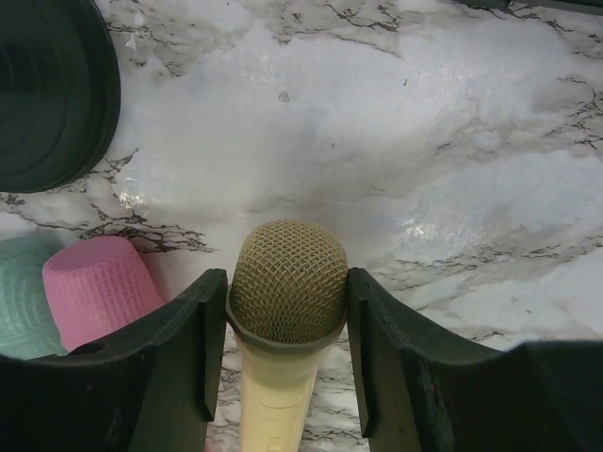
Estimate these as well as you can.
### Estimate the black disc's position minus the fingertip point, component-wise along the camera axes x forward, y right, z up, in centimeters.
(-0.6, -8.9, 8.0)

